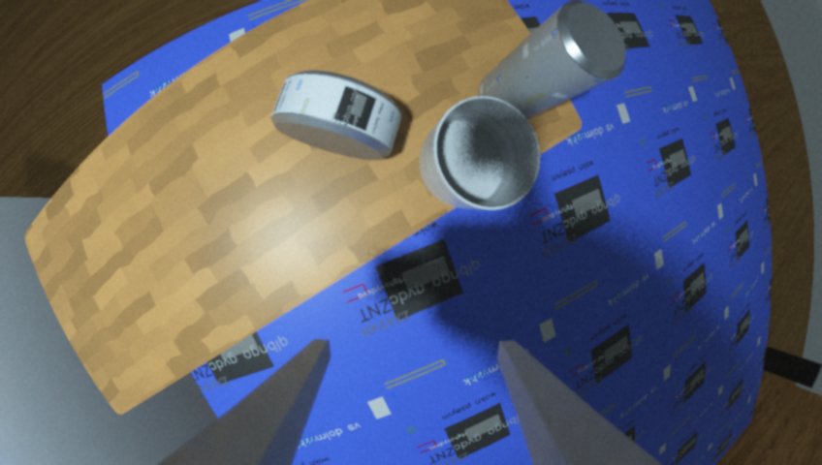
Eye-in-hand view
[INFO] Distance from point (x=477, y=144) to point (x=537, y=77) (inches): 3.7
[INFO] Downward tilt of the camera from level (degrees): 79
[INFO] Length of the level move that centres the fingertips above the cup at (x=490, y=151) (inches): 4.5
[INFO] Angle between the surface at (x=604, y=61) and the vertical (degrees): 90
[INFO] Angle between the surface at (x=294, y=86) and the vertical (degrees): 49
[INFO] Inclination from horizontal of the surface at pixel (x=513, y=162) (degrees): 87
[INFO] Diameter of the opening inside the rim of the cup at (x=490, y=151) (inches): 3.0
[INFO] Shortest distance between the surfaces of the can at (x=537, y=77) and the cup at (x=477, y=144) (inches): 0.3
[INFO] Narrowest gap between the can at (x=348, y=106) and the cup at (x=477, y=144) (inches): 0.9
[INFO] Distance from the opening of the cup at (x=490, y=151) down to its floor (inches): 2.2
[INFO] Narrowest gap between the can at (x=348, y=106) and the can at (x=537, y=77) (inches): 3.2
